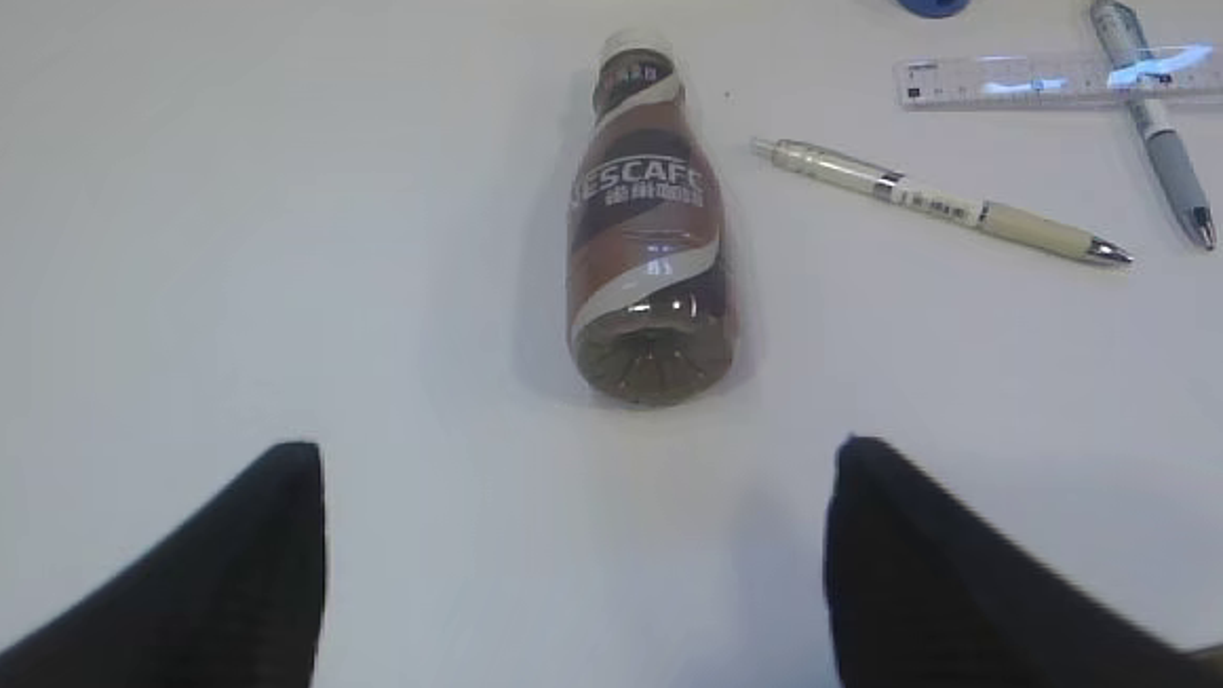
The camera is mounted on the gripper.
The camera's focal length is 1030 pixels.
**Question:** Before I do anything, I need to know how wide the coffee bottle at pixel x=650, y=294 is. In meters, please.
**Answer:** 0.053 meters

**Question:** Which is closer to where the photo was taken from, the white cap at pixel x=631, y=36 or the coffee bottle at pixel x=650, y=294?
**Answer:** the coffee bottle

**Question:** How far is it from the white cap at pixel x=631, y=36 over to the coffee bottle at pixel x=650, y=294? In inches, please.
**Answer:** 5.8 inches

